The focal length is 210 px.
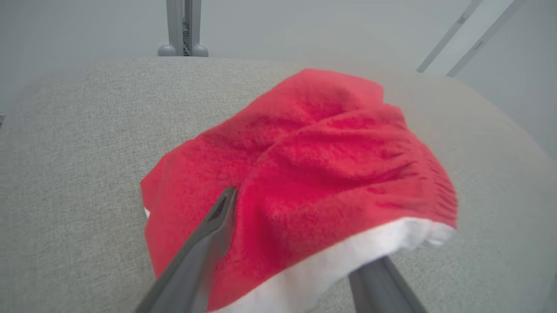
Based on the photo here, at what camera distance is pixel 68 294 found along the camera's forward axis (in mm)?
103

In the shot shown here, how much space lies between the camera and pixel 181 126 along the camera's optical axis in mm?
182

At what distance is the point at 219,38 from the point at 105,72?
41.4 centimetres

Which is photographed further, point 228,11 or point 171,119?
point 228,11

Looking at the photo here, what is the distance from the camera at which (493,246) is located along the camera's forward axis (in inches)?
8.05

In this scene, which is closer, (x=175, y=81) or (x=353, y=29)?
(x=175, y=81)

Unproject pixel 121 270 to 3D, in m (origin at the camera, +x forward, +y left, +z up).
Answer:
(0.114, 0.084, -0.063)

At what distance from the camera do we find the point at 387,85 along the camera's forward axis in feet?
1.116

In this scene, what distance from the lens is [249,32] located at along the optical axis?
57.8 centimetres

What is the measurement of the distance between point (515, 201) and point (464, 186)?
0.097 meters

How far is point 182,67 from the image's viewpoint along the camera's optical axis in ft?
0.781

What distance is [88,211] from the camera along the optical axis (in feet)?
0.417

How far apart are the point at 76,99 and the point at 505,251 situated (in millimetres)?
433

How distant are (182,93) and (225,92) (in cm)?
4.2

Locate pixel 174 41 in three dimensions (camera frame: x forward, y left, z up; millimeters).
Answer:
(508, 242, 273)

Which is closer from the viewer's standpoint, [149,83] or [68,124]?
[68,124]

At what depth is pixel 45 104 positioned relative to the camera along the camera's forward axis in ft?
0.556

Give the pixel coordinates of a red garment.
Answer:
(313, 165)
